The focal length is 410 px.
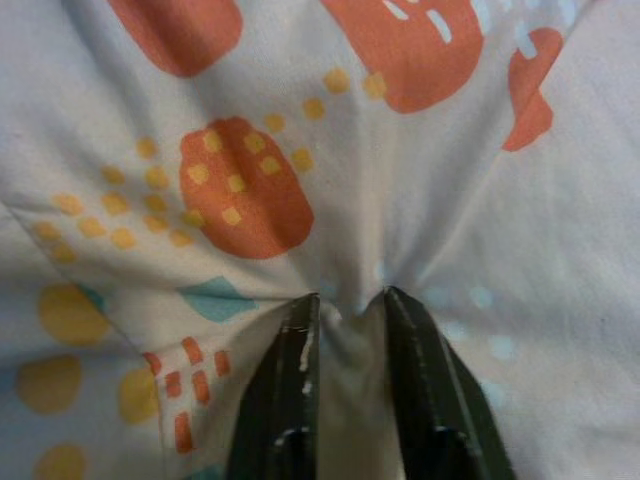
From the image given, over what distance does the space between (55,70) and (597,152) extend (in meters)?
0.124

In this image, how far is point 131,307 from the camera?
9.2cm

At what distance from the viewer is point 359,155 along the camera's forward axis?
0.087 meters

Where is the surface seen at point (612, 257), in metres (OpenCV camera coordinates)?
(0.073, 0.005, 0.101)

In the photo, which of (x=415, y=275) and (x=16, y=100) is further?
(x=415, y=275)

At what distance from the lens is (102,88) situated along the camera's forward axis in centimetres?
7.9

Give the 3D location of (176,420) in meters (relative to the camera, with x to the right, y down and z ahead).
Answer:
(-0.033, 0.042, 0.092)

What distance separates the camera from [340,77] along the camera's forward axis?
80 mm

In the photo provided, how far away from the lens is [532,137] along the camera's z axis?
9.9cm

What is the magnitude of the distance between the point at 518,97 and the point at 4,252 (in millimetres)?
116

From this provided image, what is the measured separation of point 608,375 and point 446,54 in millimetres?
87

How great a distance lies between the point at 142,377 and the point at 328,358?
0.144 feet

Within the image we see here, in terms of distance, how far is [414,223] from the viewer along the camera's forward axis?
98mm

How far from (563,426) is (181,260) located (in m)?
0.098

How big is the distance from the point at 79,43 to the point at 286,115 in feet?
0.138

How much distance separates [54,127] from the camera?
77 millimetres

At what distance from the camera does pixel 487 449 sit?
66 mm

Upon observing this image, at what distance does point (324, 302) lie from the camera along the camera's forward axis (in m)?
0.103

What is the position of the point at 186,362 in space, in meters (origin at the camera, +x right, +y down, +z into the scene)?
(-0.032, 0.029, 0.095)
